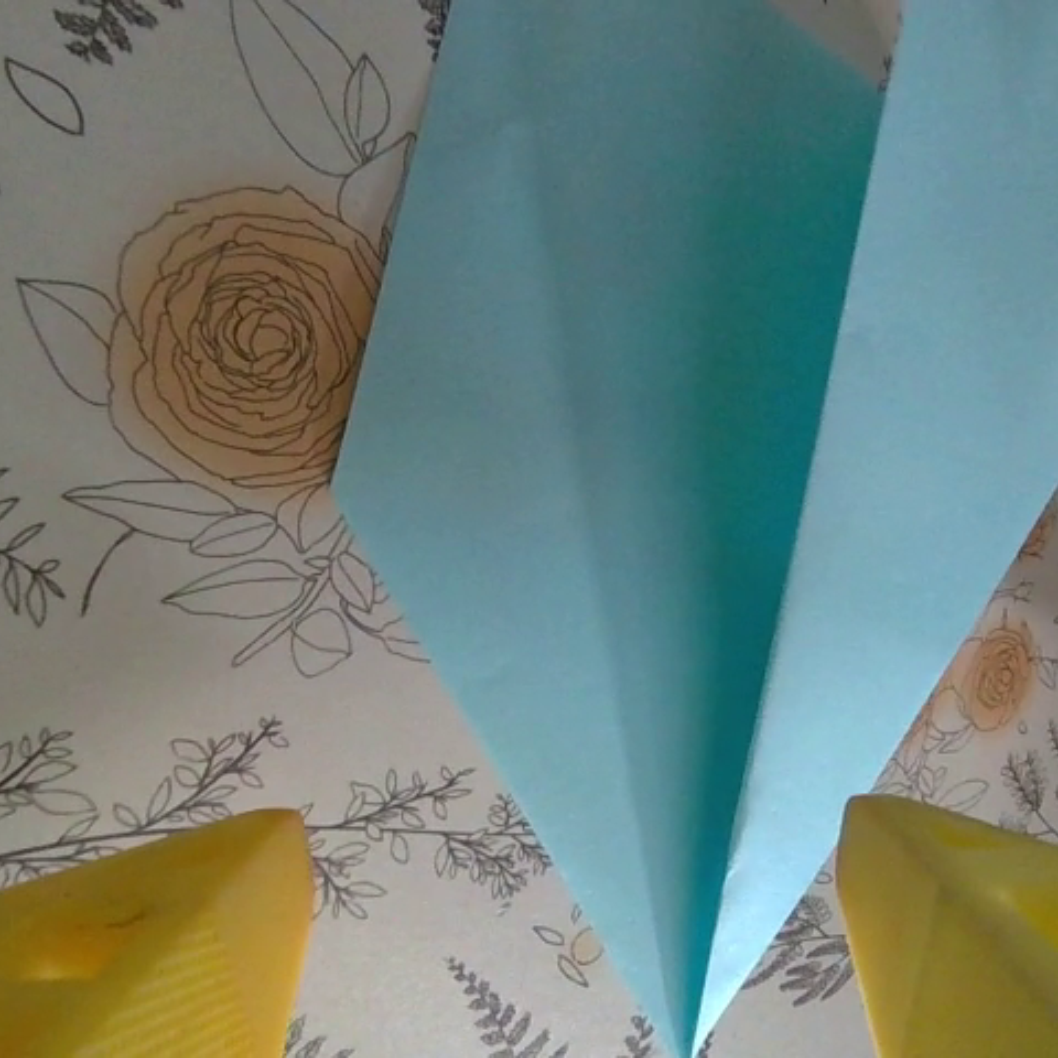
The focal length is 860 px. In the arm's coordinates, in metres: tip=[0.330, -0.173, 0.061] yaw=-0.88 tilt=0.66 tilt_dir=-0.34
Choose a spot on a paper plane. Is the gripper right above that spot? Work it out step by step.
Paper plane: at (730, 486)
Where the gripper would land: (410, 726)
Offset right in the picture: about 0.053 m
Offset up in the picture: about 0.034 m
Picture right, in the arm's axes = (cos(yaw), sin(yaw)) = (cos(-0.88), sin(-0.88)) = (0.637, -0.771)
Picture up, in the arm's axes = (-sin(yaw), cos(yaw)) = (0.771, 0.637)
Move = offset right * picture right + offset up * picture up = 0.053 * (0.637, -0.771) + 0.034 * (0.771, 0.637) = (0.060, -0.019) m
Target = tip + move = (0.330, -0.173) + (0.060, -0.019) = (0.390, -0.192) m
Length of the move = sqrt(0.060^2 + (-0.019)^2) = 0.063 m
Lined up (within 0.02 m)? 0.063 >= 0.02, so no
